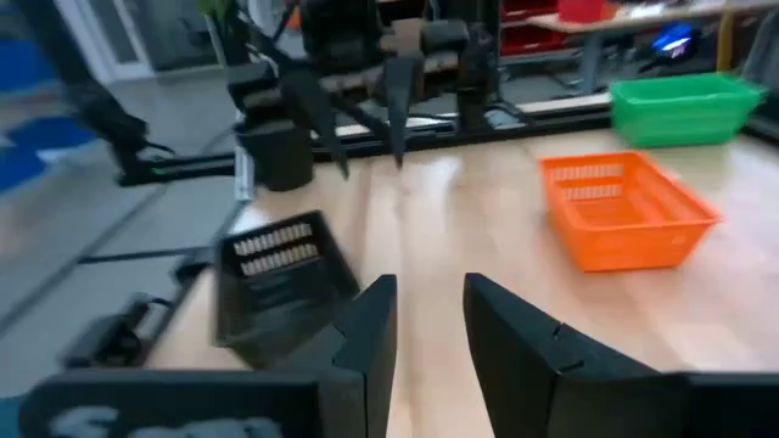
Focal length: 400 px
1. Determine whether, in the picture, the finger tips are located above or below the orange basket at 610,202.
In the picture, the finger tips are below the orange basket at 610,202.
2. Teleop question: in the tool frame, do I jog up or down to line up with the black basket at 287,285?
In the gripper's own frame, the vertical direction toward the black basket at 287,285 is down.
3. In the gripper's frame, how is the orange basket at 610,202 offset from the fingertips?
The gripper should go 23.9 cm to the right, 8.1 cm down and 33.2 cm forward.
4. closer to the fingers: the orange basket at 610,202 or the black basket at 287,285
It's the black basket that's closer.
